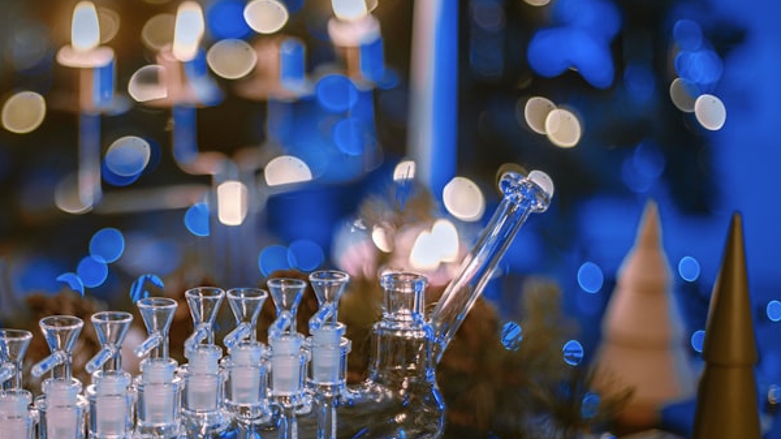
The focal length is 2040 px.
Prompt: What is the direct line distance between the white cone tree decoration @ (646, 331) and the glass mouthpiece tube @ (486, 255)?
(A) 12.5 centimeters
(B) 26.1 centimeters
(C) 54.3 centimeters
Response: (B)

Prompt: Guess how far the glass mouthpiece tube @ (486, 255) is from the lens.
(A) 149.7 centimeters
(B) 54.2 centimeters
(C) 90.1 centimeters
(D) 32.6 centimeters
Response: (C)

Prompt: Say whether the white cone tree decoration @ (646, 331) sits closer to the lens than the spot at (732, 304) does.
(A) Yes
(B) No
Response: (B)

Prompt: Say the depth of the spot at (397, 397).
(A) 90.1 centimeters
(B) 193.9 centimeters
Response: (A)

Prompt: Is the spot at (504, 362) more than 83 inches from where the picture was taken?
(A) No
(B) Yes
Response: (A)

